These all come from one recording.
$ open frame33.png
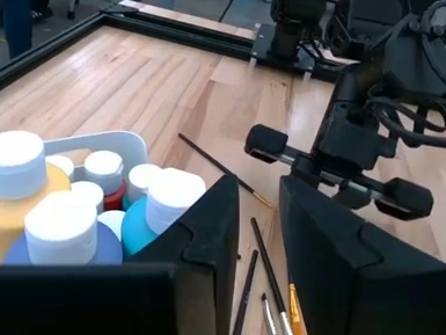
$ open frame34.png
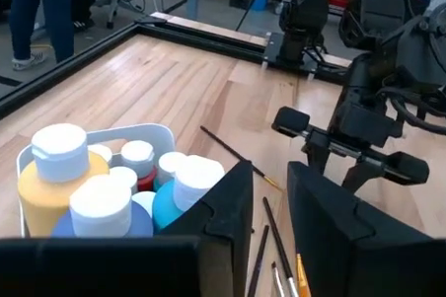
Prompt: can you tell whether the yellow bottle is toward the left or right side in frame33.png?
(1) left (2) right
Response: 1

